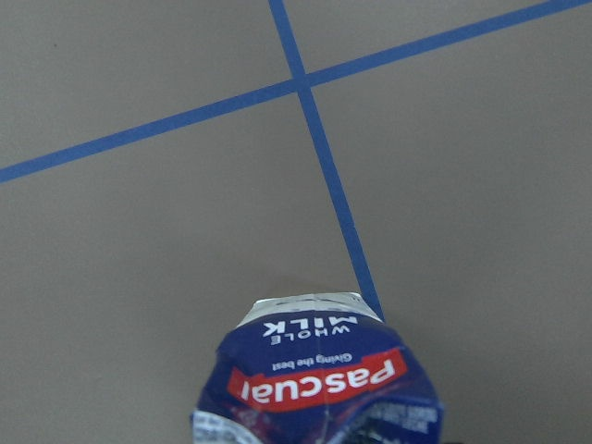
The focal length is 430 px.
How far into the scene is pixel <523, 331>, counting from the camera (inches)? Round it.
12 inches from the camera.
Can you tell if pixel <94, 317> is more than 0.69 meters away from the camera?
No.
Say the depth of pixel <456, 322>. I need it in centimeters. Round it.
Around 30 centimeters.
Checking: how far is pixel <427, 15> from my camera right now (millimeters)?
Roughly 314 millimeters from the viewpoint.
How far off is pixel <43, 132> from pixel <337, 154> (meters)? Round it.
The distance is about 0.21 meters.
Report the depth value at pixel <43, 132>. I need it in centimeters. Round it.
That's 31 centimeters.
